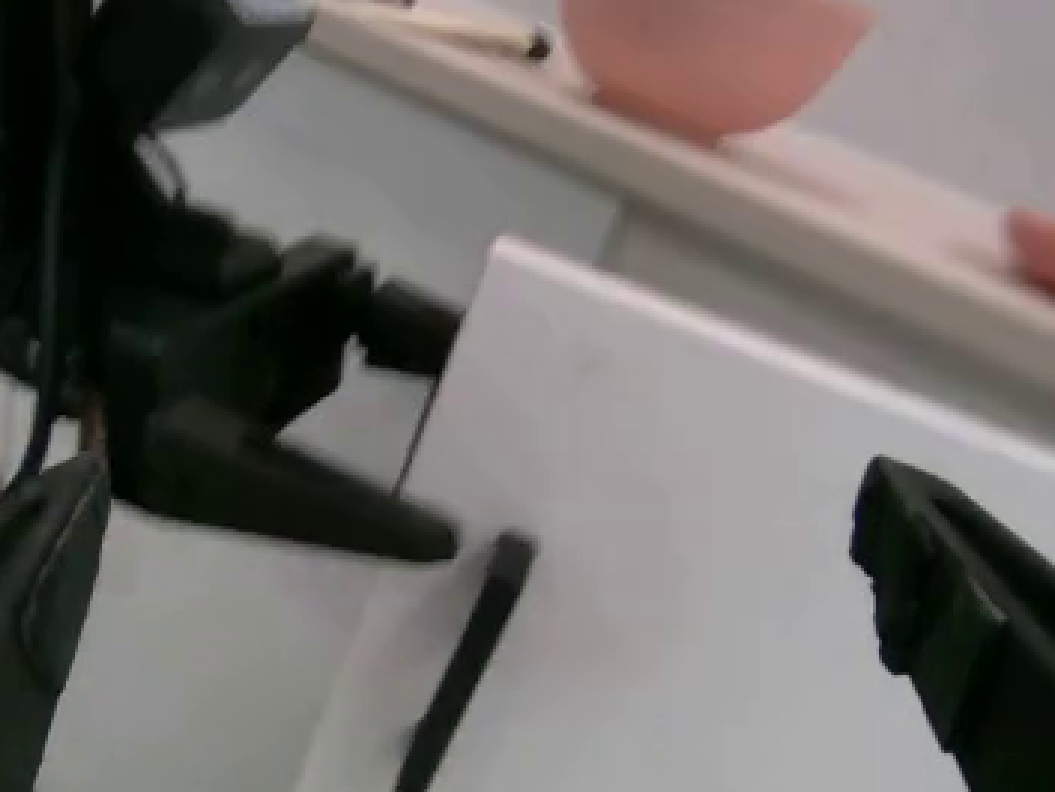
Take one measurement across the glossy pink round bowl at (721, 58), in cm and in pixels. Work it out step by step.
Actual span ≈ 11.4 cm
Opposite edges: (578, 58), (847, 58)
Apparent span = 847 - 578 = 269 px
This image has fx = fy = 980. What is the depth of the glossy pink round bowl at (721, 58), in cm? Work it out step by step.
Distance from the camera = focal length · actual span / apparent span = 980 · 11.4 / 269 = 41.5 cm
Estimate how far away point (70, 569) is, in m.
0.11
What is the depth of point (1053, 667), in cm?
8.6
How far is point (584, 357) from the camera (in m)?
0.25
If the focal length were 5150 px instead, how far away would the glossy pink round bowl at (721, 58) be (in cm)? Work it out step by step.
Distance from the camera = focal length · actual span / apparent span = 5150 · 11.4 / 269 = 218.3 cm
